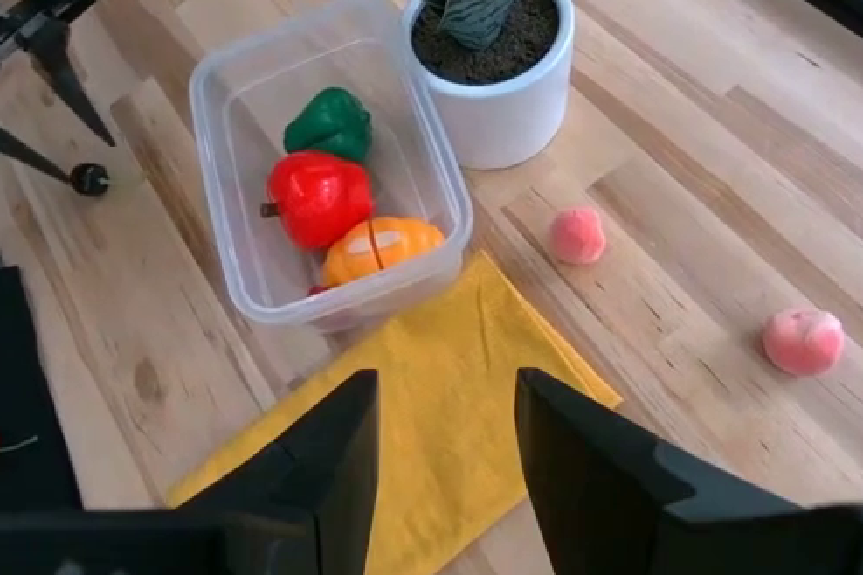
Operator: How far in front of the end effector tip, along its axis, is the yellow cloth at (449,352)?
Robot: about 188 mm
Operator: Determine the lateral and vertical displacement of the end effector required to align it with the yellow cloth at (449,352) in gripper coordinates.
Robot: right by 16 mm, down by 84 mm
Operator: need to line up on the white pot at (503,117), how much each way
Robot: right by 44 mm, up by 38 mm
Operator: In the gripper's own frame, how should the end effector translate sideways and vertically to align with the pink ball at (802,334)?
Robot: right by 179 mm, down by 56 mm
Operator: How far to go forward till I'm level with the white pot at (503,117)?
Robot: about 226 mm
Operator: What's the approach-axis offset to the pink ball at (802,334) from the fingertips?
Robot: about 148 mm
